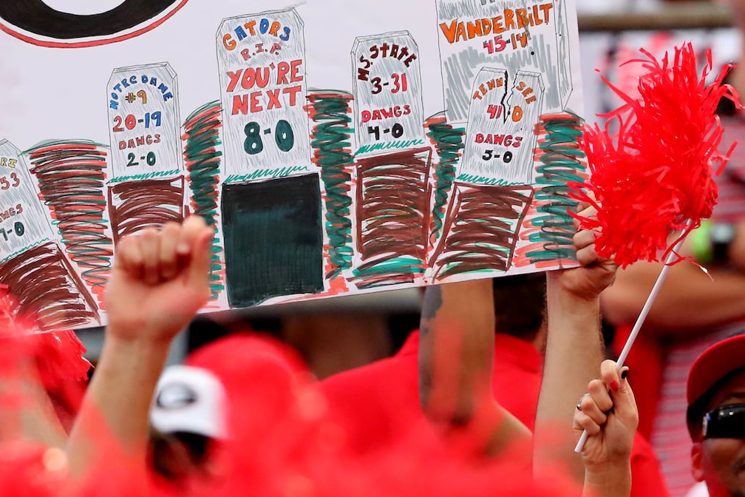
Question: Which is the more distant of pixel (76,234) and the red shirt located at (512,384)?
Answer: the red shirt located at (512,384)

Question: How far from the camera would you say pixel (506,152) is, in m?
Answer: ~2.22 m

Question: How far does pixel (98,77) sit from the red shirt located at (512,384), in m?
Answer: ~0.67 m

